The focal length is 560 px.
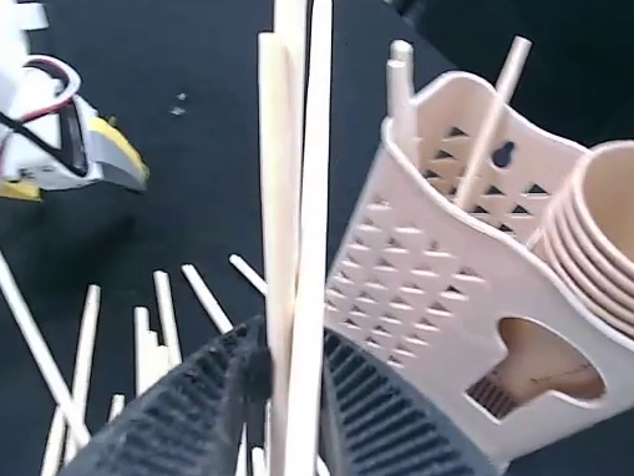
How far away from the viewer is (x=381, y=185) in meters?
0.243

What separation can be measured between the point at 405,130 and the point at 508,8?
513 millimetres

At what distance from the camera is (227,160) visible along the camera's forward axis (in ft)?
1.374

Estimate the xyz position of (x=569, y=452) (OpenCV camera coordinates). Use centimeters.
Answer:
(16.2, 13.8, 35.3)

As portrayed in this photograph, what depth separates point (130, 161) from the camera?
0.344 meters

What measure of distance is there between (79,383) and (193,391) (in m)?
0.239

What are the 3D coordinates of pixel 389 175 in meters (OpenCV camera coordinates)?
(0.031, -0.027, 0.236)

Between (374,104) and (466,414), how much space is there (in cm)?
29.2

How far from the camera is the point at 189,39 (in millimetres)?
479

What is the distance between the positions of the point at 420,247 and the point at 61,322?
0.688 ft

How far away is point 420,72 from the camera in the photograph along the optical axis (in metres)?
0.540

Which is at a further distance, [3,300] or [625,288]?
[3,300]

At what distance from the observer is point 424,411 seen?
3.90 inches

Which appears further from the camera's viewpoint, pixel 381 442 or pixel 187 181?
pixel 187 181

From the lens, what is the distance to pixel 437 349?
28.9 cm

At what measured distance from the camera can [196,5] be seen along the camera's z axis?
1.654 ft

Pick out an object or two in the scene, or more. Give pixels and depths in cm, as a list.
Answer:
- basket (427, 282): 25.9 cm

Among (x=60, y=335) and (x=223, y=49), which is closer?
(x=60, y=335)
